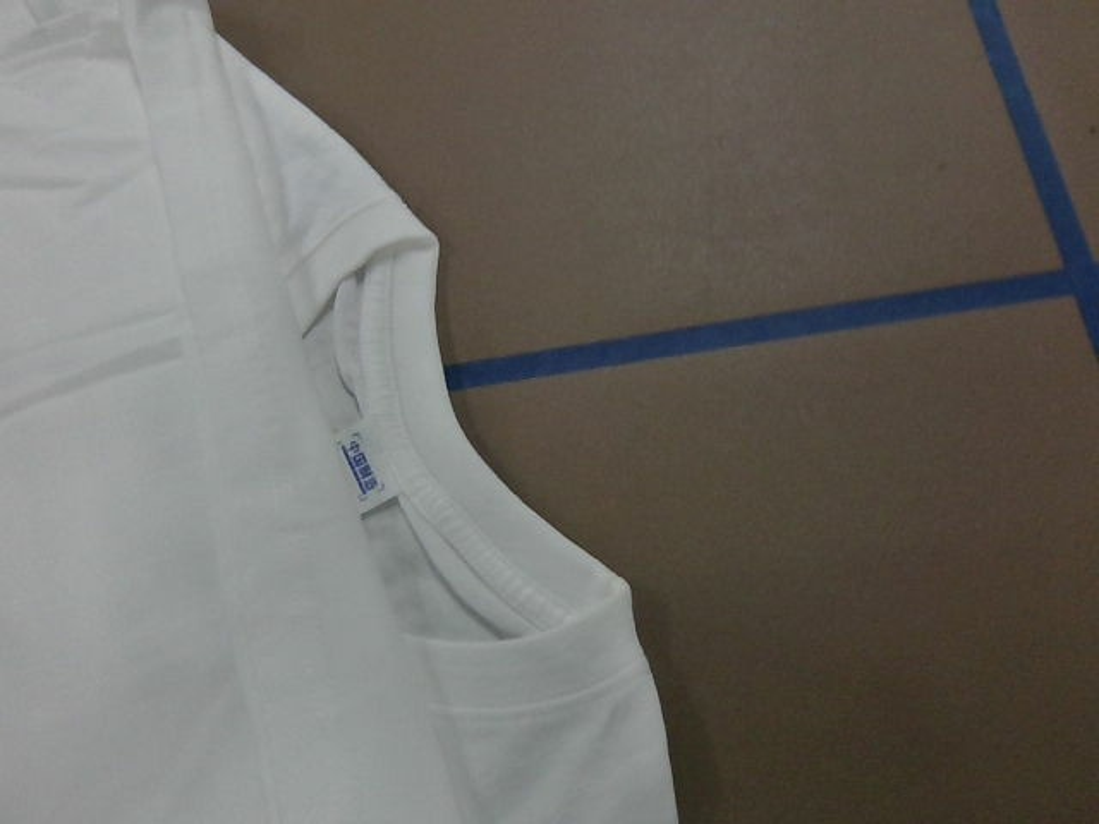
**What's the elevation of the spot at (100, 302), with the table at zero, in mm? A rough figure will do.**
About 15 millimetres

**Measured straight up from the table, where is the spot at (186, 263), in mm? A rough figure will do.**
About 17 millimetres

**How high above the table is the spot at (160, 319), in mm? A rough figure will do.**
About 16 millimetres

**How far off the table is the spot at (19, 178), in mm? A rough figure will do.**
About 15 millimetres

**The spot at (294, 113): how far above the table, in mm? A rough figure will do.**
About 17 millimetres

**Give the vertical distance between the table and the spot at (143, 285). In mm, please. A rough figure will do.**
About 16 millimetres

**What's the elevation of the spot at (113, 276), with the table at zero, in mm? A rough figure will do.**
About 15 millimetres

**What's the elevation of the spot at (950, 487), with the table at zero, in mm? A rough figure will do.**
About 0 millimetres

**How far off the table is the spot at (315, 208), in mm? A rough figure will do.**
About 15 millimetres

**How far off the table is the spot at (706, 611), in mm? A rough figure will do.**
About 0 millimetres

